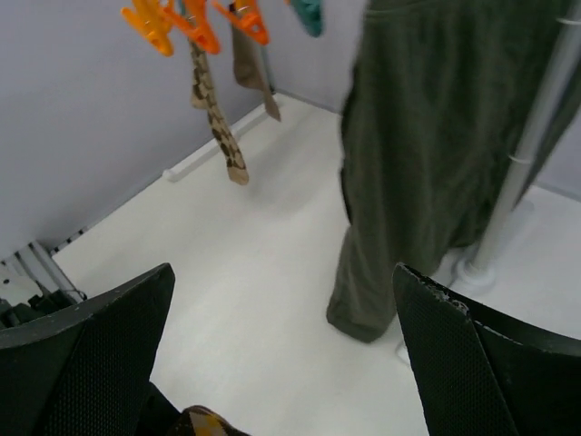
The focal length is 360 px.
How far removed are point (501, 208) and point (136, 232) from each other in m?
0.664

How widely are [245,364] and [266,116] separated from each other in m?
0.647

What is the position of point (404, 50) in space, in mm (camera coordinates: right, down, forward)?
(69, -103, 214)

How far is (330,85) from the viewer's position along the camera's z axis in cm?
90.2

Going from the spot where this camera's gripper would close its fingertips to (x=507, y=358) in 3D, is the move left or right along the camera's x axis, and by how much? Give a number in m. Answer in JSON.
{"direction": "right", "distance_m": 0.049}

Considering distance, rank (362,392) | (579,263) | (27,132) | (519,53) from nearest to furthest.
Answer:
(519,53) → (362,392) → (579,263) → (27,132)

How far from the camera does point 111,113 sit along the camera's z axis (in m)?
0.776

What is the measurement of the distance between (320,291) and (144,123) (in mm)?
586

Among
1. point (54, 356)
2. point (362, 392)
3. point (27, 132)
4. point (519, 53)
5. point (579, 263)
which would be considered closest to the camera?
point (54, 356)

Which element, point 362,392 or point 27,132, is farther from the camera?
point 27,132

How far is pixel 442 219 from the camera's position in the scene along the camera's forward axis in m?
0.401

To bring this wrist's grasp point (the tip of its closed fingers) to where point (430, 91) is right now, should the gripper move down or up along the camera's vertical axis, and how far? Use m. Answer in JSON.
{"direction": "up", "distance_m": 0.115}

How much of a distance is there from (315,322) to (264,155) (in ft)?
1.444

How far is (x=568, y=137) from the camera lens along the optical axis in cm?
60.9

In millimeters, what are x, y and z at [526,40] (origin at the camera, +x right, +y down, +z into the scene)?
(197, -151, 293)

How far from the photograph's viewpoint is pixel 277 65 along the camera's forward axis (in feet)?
3.252

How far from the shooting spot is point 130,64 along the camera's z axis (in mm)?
758

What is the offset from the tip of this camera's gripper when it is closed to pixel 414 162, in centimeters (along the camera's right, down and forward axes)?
(10.2, -6.7, 13.2)

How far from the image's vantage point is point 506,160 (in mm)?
388

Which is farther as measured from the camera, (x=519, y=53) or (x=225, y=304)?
(x=225, y=304)

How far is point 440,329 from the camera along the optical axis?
103mm

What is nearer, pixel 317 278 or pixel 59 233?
pixel 317 278

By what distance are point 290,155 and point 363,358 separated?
488 millimetres

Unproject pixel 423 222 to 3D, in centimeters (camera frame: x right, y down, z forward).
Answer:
(13.3, 0.2, 35.4)

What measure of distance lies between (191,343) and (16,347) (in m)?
0.541

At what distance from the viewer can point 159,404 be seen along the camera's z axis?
22.9 centimetres

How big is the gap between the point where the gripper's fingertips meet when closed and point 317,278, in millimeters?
472
